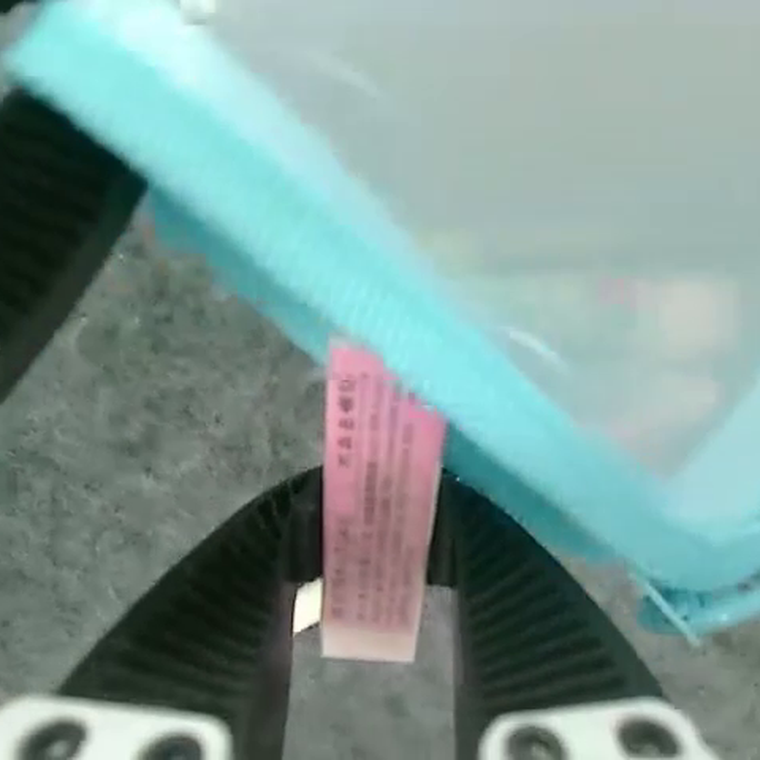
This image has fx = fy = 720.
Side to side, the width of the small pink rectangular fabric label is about 2 centimetres.
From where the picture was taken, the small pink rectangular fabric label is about 13 centimetres away.
